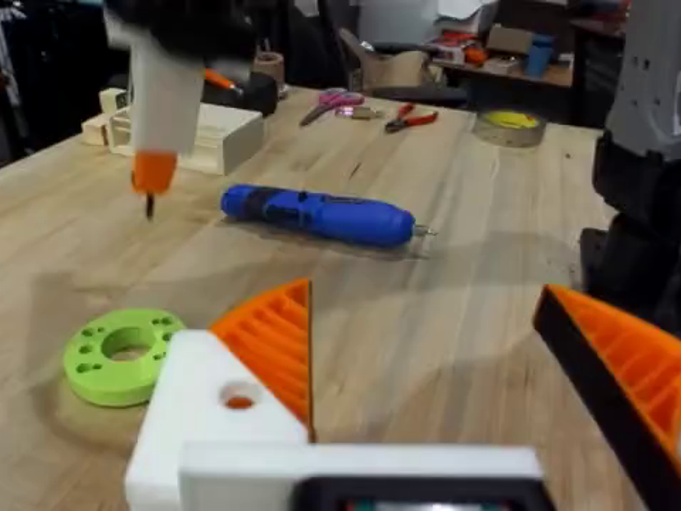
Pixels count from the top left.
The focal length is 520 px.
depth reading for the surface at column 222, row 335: 16 cm.
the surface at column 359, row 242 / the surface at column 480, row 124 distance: 41 cm.
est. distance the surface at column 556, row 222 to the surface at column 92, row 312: 50 cm.
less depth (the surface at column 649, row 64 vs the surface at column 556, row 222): The surface at column 649, row 64.
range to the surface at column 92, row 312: 42 cm.
